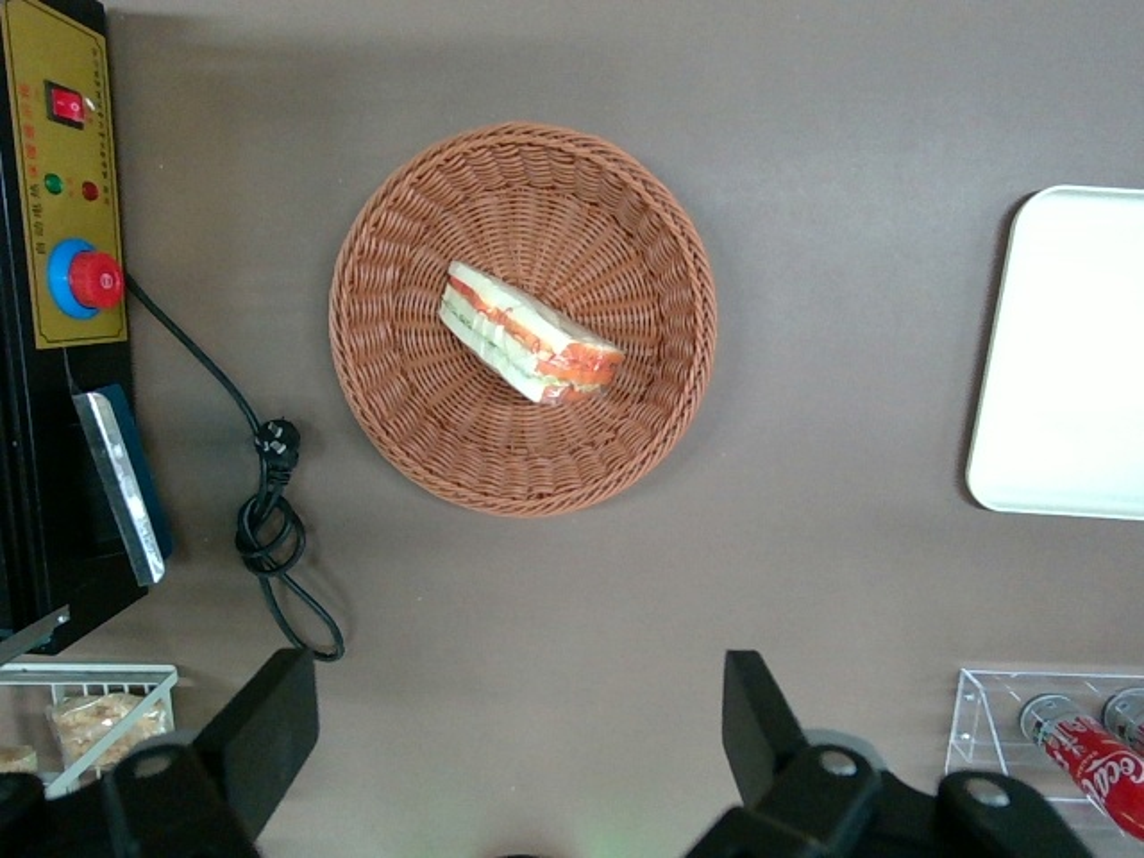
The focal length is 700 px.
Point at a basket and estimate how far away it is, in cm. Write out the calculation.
Location: (542, 206)
Edge pixels: (523, 124), (523, 515)
Size in pixels = 515 − 124 = 391 px
True size ≈ 29.1 cm
Depth = focal length × true size ÷ size in pixels = 700 × 29.1 ÷ 391 = 52.1 cm
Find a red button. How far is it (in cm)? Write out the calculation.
Location: (93, 276)
Edge pixels: (96, 252), (96, 308)
Size in pixels = 308 − 252 = 56 px
True size ≈ 4.1 cm
Depth = focal length × true size ÷ size in pixels = 700 × 4.1 ÷ 56 = 51.2 cm
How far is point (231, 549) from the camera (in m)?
0.62
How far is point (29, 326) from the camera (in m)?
0.46
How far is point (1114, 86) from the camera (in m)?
0.53
